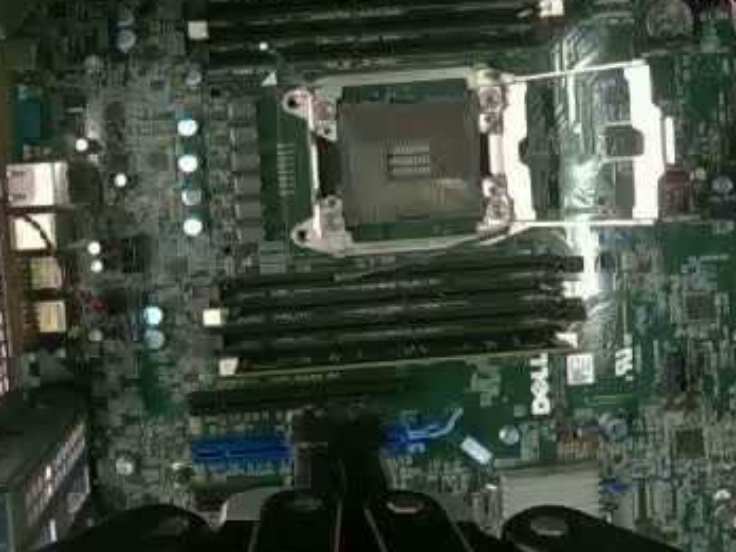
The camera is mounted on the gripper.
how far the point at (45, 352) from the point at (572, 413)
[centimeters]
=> Just about 22.6 cm.
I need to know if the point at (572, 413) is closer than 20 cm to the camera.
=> no
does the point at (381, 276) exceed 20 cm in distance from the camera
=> yes
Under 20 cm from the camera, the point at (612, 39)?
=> no
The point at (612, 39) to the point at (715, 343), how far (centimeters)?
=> Best guess: 14.0 cm.
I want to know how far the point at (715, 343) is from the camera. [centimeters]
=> Looks like 38.1 cm.
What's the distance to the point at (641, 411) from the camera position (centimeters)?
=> About 38.1 cm.
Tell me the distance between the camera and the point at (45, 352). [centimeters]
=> That's 33.8 cm.
